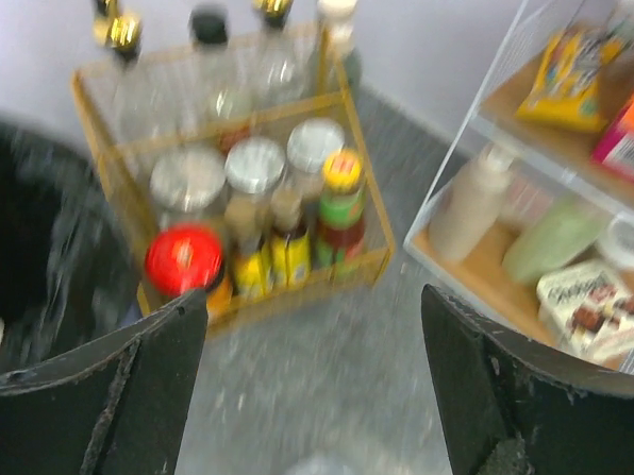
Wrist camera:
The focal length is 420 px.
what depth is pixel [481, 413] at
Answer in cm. roughly 9.3 centimeters
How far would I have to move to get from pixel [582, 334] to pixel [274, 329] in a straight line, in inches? roughly 14.1 inches
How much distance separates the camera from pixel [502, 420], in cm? roughly 8.3 centimeters
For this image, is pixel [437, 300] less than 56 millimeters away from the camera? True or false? false
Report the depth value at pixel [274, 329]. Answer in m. roughly 0.514 meters
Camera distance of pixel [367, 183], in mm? roughly 444 millimeters
